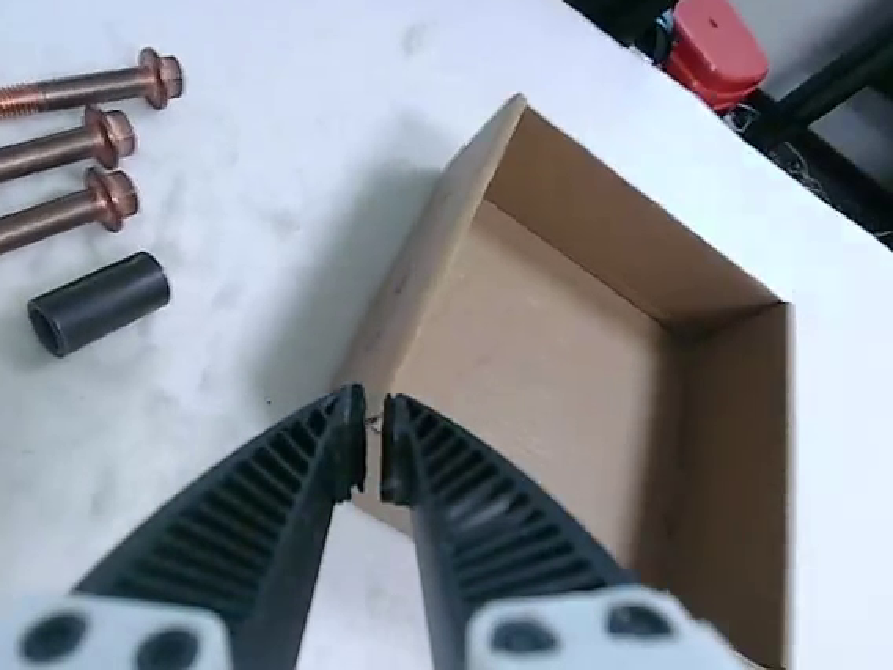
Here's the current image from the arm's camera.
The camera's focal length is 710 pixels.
Q: The sleeve near (101, 302): how wide (inches)? Digits only.
A: 0.8
Q: Checking: how far is the sleeve near (101, 302) from my camera right now (inches)? Digits only.
A: 8.7
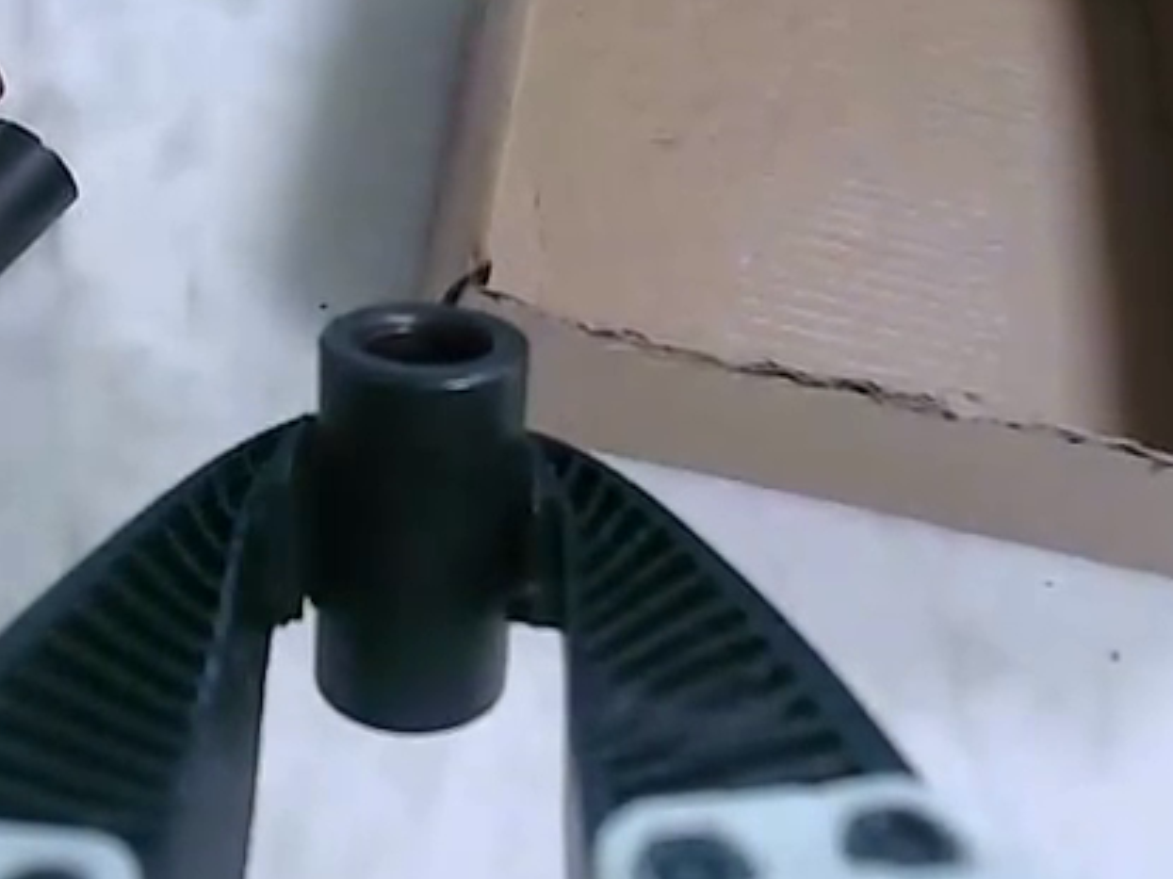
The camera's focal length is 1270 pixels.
Q: The black cylindrical sleeve near (422, 411): how wide (inches)? Digits only.
A: 0.9
Q: Checking: how far is the black cylindrical sleeve near (422, 411) from my camera right now (inches)? Digits only.
A: 4.6
